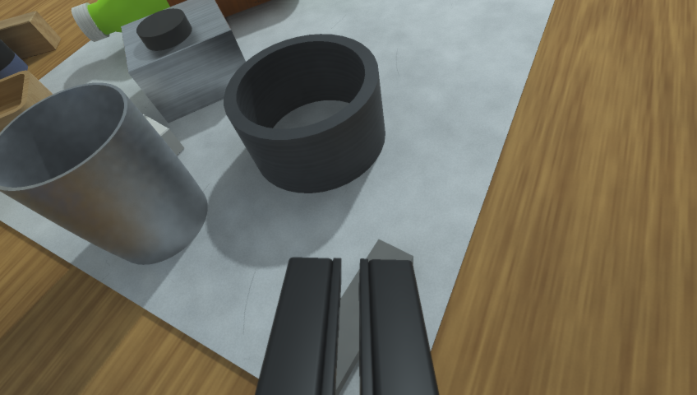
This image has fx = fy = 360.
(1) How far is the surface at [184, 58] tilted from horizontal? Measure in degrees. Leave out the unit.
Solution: 90
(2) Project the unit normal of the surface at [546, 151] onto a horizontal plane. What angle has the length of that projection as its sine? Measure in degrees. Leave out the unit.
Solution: 0
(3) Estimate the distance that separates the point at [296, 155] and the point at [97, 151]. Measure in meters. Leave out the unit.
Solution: 0.09
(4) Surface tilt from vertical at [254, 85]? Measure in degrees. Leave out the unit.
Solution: 0
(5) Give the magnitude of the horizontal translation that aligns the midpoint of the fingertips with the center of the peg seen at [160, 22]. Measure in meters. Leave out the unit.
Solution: 0.25
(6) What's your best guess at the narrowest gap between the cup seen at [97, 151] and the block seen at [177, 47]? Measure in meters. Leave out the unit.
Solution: 0.06
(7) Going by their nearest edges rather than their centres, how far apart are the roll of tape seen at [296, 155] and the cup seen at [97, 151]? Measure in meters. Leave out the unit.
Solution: 0.04
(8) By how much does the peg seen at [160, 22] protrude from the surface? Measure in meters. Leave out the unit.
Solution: 0.01
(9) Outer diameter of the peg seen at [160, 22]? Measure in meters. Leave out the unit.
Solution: 0.04
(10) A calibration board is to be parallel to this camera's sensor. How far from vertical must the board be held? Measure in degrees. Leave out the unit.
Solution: 55
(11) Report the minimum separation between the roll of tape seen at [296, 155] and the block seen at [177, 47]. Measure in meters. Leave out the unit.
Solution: 0.04
